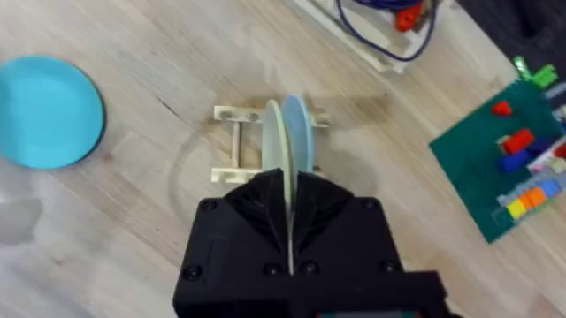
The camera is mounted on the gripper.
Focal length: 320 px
Is the dish rack at (235, 141) further back in the scene than the pale-blue disc at (301, 132)?
A: Yes B: No
A
Taking point (126, 135) as the reference, how far behind it is point (421, 198) in depth?
A: 3cm B: 5cm
B
Is point (60, 93) nearer to the camera than point (447, 188), or the other way round?
A: point (60, 93) B: point (447, 188)
A
Point (323, 43) is less than 20cm from camera, true?
A: No B: Yes
A
What is the Euclidean distance between the pale-blue disc at (301, 132) and point (126, 135)?
A: 20cm B: 10cm
A
Can you tell how far point (10, 196) is from the camera?
A: 34cm B: 10cm C: 19cm
A
At what distance from the camera does point (415, 228) appear?
A: 23cm B: 41cm C: 72cm D: 128cm
B
